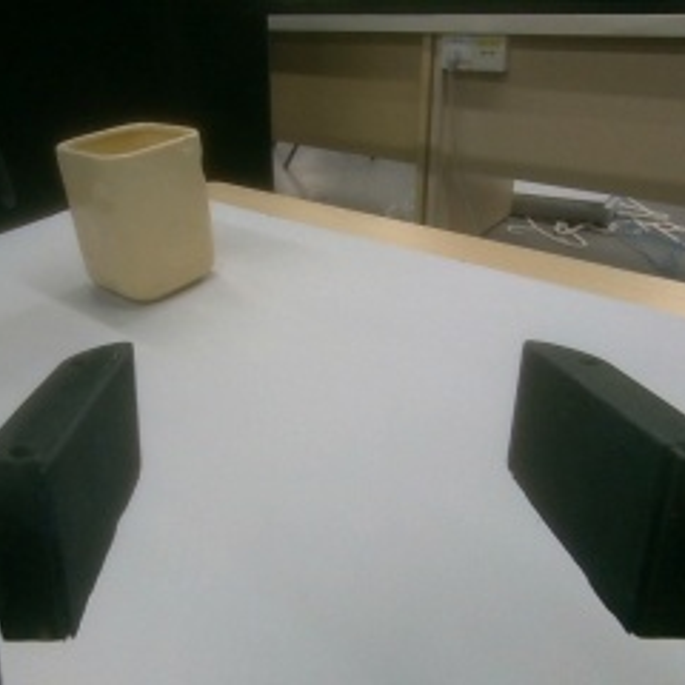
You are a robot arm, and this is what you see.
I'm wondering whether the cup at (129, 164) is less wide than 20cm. yes
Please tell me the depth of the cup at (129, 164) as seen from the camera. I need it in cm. ~39.3cm
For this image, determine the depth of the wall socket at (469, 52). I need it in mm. ~1481mm
